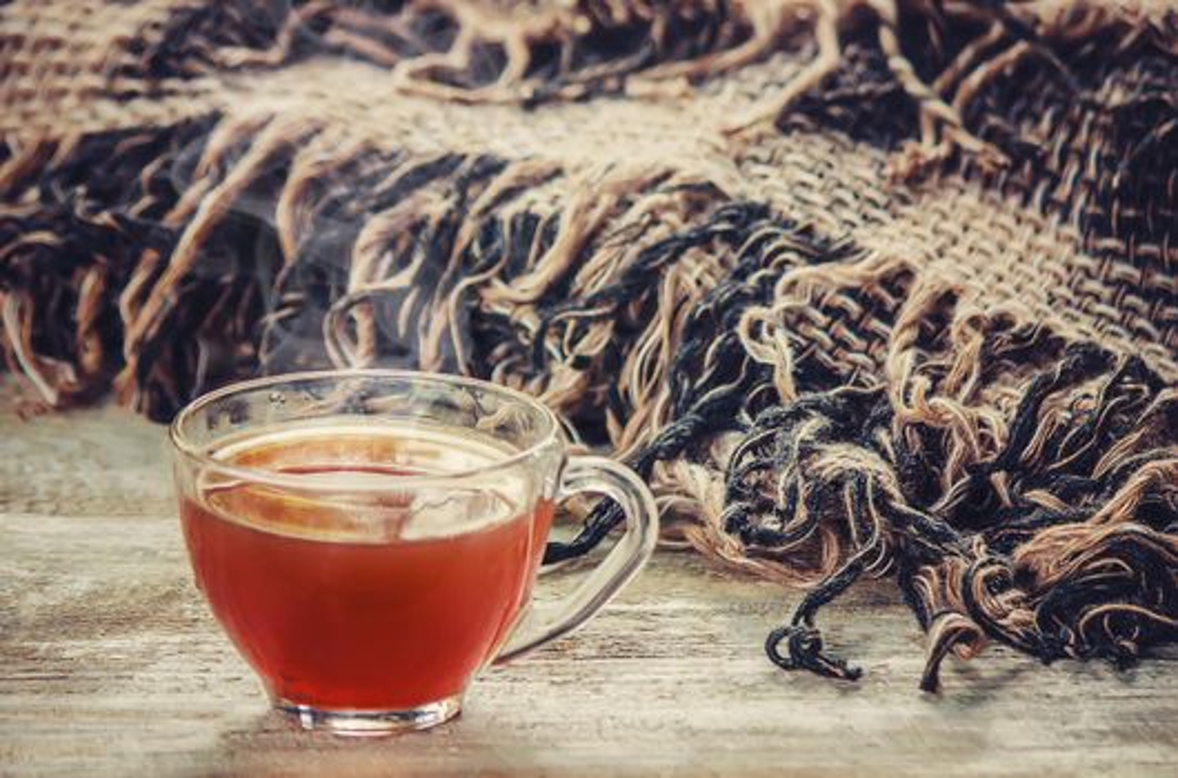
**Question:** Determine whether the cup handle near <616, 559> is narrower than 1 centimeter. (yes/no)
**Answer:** no

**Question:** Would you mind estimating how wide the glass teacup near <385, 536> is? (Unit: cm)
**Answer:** Somewhere near 10.8 centimeters.

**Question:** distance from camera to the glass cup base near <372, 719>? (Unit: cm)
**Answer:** Roughly 61.2 centimeters.

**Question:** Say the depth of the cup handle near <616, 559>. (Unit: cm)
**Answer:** 62.4 centimeters or so.

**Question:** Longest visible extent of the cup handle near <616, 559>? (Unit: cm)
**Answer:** Approximately 5.2 centimeters.

